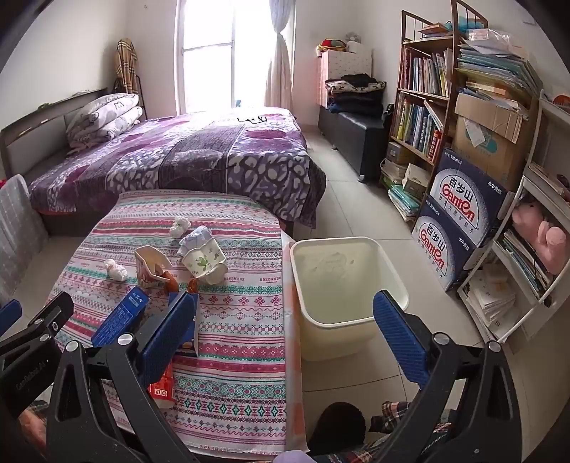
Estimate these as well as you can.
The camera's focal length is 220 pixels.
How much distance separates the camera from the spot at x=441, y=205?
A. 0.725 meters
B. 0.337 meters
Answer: A.
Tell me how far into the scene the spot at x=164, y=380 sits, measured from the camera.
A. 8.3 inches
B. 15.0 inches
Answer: A.
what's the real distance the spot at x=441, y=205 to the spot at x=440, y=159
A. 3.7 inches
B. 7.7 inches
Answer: B.
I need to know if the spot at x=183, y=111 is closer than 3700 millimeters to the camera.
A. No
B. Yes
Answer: B.
